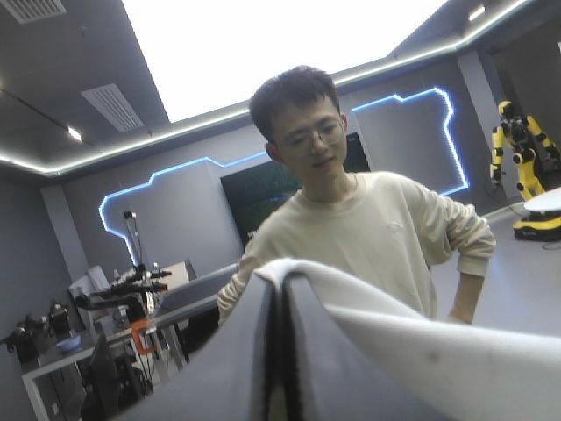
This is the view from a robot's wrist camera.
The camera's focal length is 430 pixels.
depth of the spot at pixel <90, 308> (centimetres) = 254.6
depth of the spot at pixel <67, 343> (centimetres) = 265.8
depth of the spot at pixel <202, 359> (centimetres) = 7.5
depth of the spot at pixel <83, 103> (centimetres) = 374.5
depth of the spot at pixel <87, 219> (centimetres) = 527.9
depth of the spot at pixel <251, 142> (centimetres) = 536.1
